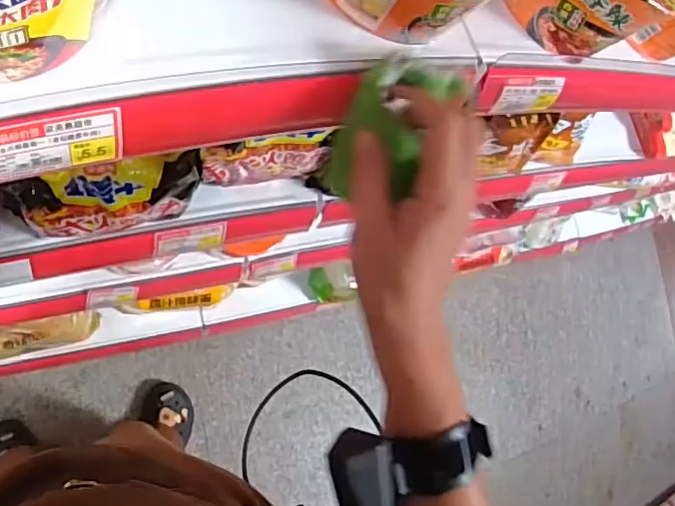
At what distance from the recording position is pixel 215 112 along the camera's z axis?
0.32 meters

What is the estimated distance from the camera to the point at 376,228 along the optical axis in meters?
0.33

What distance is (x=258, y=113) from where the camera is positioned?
13.08 inches

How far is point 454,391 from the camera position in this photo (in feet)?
1.16

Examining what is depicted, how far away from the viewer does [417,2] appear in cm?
32.0

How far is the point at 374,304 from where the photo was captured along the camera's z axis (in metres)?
0.34

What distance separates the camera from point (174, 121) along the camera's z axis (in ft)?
1.02

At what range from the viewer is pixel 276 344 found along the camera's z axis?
1376 mm
